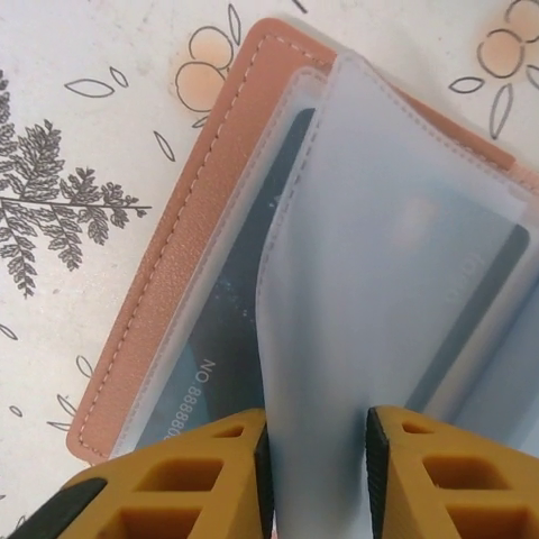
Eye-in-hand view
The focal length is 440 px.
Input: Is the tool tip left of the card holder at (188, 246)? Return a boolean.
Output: false
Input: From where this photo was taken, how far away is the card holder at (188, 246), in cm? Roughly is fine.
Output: 9 cm
